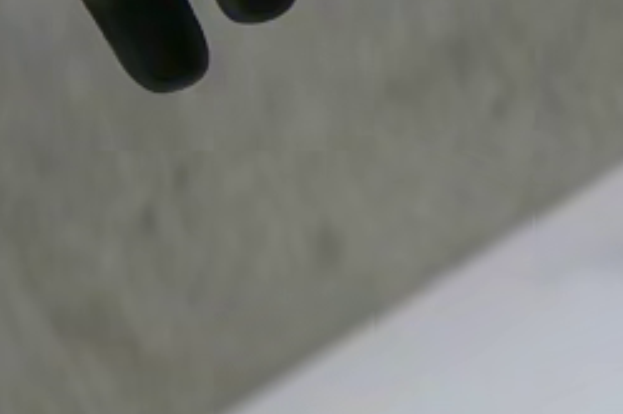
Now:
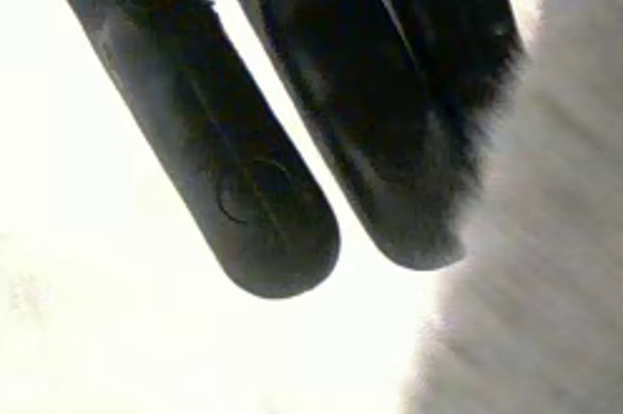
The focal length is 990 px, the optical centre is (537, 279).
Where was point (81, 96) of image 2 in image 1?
out of view
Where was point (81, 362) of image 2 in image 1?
out of view
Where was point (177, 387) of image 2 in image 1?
out of view
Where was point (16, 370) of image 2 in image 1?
out of view
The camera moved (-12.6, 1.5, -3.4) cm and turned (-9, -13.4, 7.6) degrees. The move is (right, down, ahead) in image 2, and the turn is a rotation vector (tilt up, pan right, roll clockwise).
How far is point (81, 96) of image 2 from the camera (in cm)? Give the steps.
In image 1: out of view, so can't triangulate
Estimated depth: about 63.5 cm
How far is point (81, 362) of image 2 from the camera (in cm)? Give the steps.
In image 1: out of view, so can't triangulate
Estimated depth: about 64.8 cm
